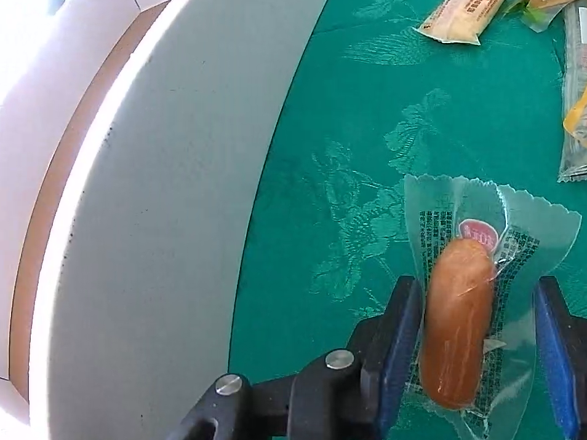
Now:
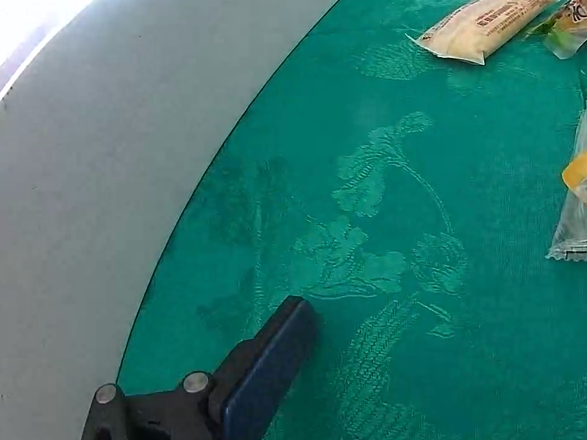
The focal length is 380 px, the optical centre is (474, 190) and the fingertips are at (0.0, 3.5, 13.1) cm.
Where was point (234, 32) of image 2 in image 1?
[264, 44]
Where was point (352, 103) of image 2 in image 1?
[379, 89]
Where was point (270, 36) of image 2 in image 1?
[287, 40]
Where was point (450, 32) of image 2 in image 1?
[446, 20]
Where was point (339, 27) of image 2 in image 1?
[341, 24]
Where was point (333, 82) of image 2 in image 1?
[355, 73]
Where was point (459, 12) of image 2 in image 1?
[449, 2]
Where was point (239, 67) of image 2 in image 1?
[270, 72]
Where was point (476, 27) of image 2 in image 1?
[466, 14]
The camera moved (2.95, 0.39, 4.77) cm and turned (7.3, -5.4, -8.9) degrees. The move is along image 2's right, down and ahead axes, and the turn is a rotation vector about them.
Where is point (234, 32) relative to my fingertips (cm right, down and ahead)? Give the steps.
Match in image 1: (264, 44)
Lens distortion: too large to triangulate
Estimated depth ≈ 14.0 cm
Right of the camera ≈ -11.3 cm
Down from the camera ≈ -7.4 cm
From the fingertips = (right, down, depth) − fingertips = (-11.3, -7.4, 14.0) − (0.0, 3.5, 13.1) = (-11.3, -10.9, 0.9) cm
Between the fingers? no
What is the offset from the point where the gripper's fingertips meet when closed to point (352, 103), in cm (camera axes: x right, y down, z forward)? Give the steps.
Match in image 1: (379, 89)
Lens distortion: small
Corrected for the turn = (379, 89) rotated by (-7.3, 5.4, 8.9) degrees = (430, 130)
Disparity in x = 430 − 352 = 78 px
Pixels from centre = 430 − 474 = -44 px
Depth = (focal length × move right − pixels from centre × move ahead) / disparity = (380 × 2.95 − (-44) × 4.77) / 78 = (1121 − (-209.88)) / 78 = 1330.88 / 78 = 17.1 cm
Right of the camera ≈ -5.8 cm
Down from the camera ≈ -4.1 cm
From the fingertips = (right, down, depth) − fingertips = (-5.8, -4.1, 17.1) − (0.0, 3.5, 13.1) = (-5.8, -7.6, 4.0) cm
Between the fingers? no
